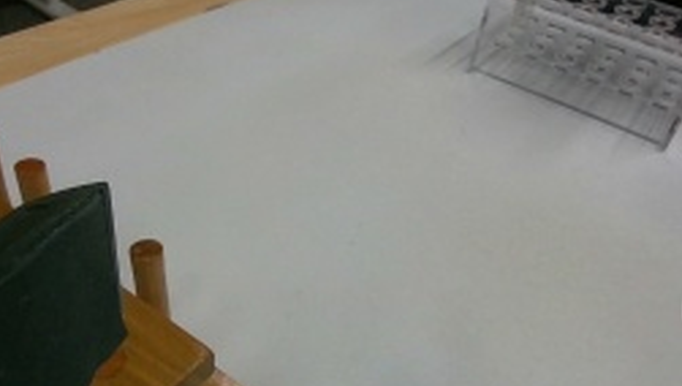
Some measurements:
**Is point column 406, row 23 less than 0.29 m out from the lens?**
no

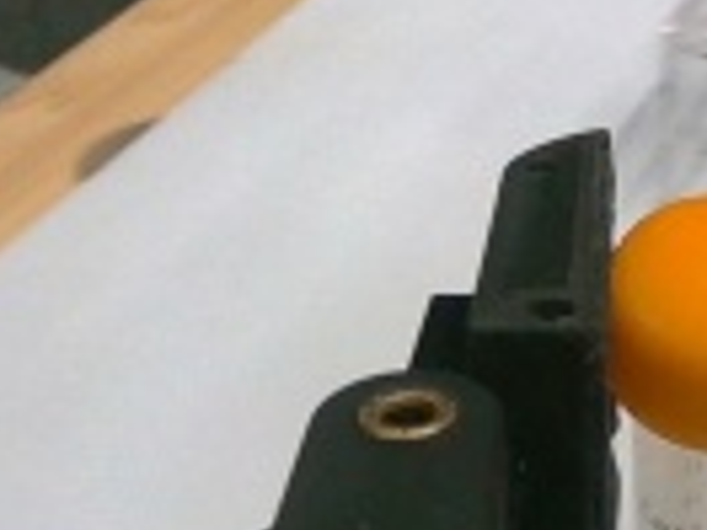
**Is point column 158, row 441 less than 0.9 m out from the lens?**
yes

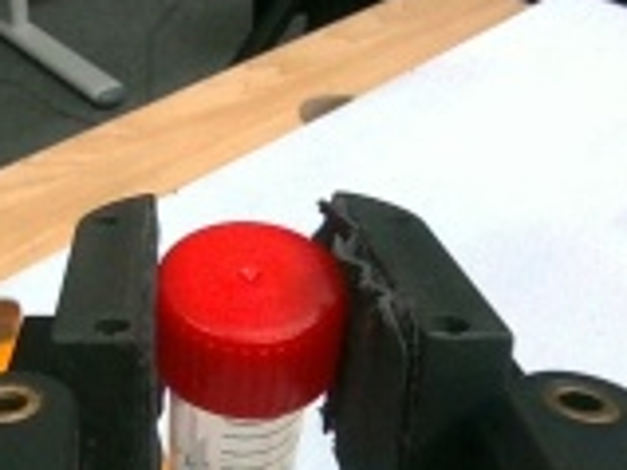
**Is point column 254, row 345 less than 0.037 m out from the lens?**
no

